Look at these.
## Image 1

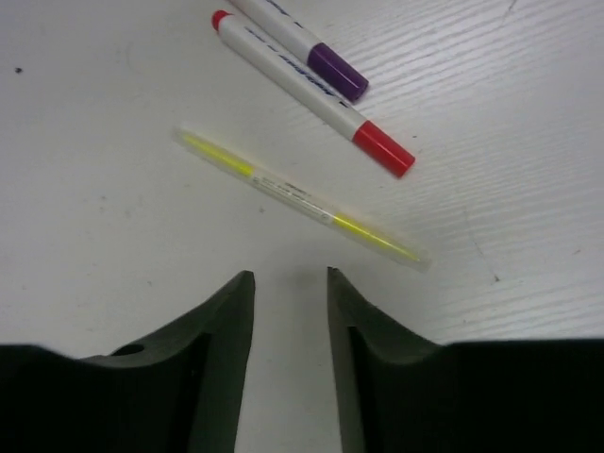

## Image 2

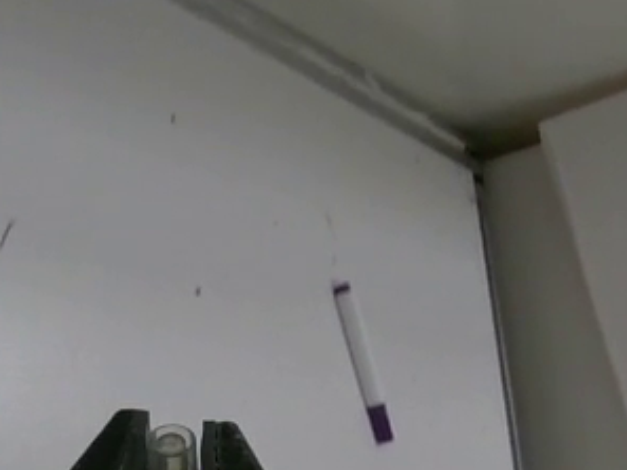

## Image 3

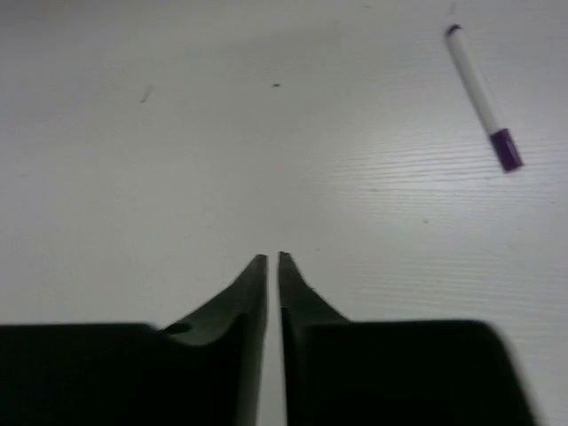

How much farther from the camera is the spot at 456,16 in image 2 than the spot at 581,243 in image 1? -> 0.530m.
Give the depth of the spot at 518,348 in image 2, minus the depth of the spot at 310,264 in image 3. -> 0.569m.
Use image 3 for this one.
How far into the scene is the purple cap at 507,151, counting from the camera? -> Around 0.258m.
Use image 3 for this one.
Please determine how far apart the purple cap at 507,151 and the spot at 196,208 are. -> Around 0.257m.
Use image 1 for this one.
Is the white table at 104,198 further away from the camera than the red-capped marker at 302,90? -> Yes.
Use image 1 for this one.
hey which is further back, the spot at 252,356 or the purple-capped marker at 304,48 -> The spot at 252,356.
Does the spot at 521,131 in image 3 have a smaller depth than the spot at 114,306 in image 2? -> Yes.
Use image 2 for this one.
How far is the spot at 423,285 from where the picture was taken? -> Around 0.734m.
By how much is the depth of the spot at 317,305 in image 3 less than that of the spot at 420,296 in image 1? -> 0.105m.
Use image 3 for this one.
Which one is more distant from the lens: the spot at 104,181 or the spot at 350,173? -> The spot at 104,181.
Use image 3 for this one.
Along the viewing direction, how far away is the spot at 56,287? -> Around 0.351m.
